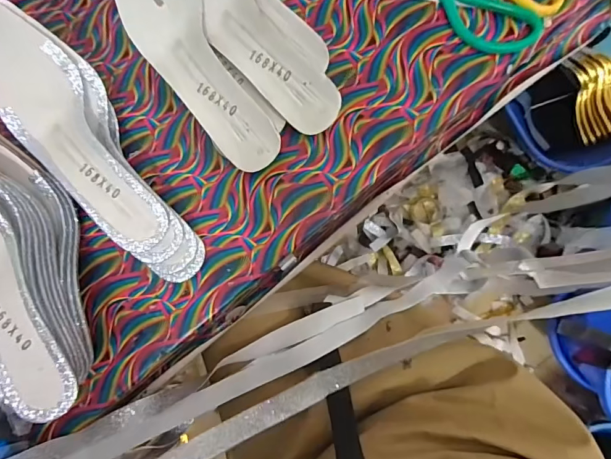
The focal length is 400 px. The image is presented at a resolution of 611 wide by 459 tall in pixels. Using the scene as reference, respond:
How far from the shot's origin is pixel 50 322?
0.305 meters

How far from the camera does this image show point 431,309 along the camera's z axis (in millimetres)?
1049

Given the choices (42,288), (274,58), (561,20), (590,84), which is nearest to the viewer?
(42,288)

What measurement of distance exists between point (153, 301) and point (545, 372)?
1.049m

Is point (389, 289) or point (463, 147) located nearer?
point (389, 289)

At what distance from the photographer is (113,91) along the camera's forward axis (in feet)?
1.345

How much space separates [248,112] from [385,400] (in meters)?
0.316

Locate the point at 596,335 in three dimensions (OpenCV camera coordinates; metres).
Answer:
(0.500, 0.186, 0.757)

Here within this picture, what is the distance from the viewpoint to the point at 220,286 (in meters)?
0.376

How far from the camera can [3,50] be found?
322 mm

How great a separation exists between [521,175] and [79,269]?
3.400ft

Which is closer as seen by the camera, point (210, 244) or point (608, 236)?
point (210, 244)

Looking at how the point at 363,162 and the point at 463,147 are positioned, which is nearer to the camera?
the point at 363,162

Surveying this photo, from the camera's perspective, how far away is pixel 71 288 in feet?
1.157

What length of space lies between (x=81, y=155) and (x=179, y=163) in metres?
0.092

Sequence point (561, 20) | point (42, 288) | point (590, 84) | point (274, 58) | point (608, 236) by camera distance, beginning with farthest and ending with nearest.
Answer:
point (590, 84), point (608, 236), point (561, 20), point (274, 58), point (42, 288)

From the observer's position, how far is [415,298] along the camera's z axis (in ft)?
1.747

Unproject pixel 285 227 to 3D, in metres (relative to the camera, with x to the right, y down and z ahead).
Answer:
(-0.022, -0.002, 0.387)

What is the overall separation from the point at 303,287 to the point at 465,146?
2.484ft

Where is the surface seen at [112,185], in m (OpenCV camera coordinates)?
(-0.176, -0.040, 0.343)

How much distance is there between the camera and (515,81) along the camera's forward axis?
19.15 inches

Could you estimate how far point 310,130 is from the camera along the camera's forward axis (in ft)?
1.276

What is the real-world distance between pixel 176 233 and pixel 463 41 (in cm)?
33.7
